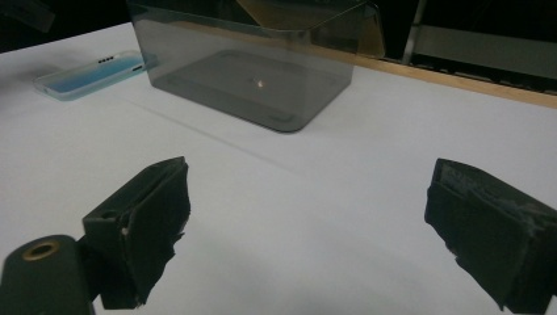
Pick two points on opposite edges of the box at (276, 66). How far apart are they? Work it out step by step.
Physical size ≈ 24.6 cm
Opposite edges: (147, 66), (352, 66)
Apparent size = 352 - 147 = 205 px
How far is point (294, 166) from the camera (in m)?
0.247
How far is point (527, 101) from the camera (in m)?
0.341
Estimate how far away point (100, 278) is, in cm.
6.1
